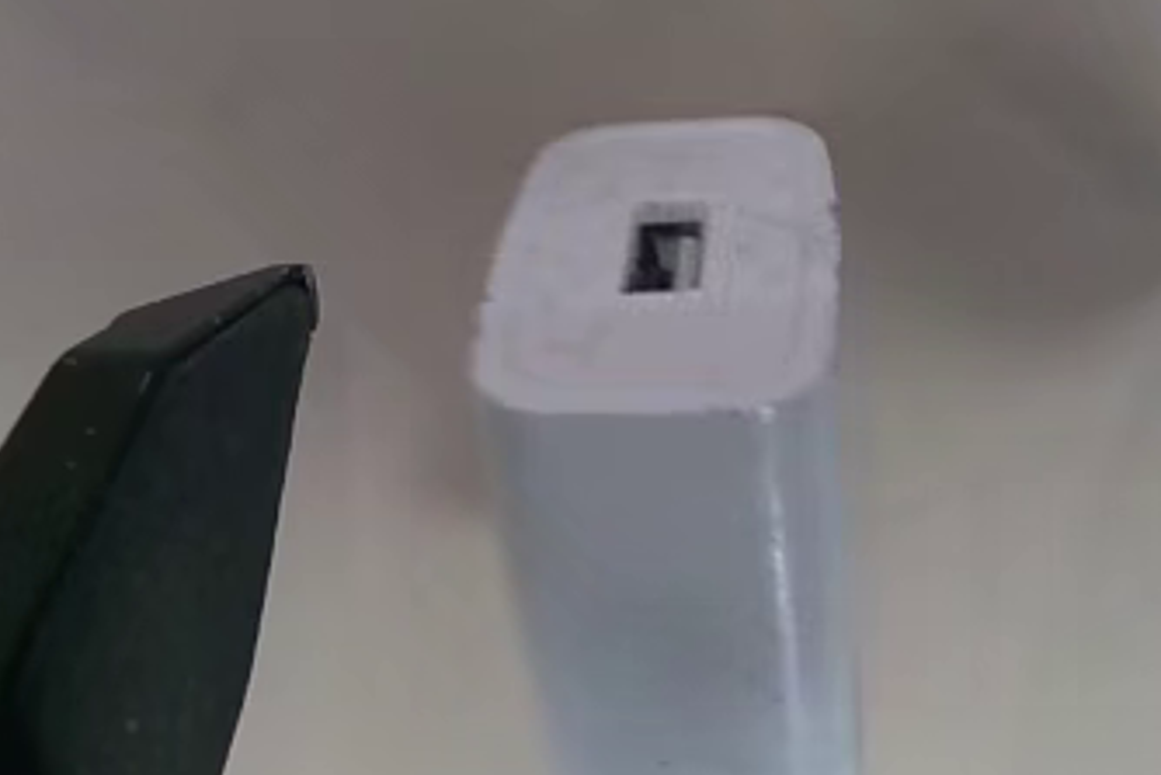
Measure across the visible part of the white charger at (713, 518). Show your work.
True size ≈ 2.1 cm
Endpoints: (505, 527), (842, 513)
Size in pixels = √((842 − 505)² + (527 − 513)²) = 337 px
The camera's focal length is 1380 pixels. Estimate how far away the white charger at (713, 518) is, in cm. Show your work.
Distance = focal length × true size ÷ size in pixels = 1380 × 2.1 ÷ 337 = 8.6 cm
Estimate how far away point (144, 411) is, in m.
0.071
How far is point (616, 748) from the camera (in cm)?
9.5
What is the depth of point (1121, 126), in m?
0.101
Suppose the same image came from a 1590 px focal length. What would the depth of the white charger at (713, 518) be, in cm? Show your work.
Distance = focal length × true size ÷ size in pixels = 1590 × 2.1 ÷ 337 = 9.9 cm
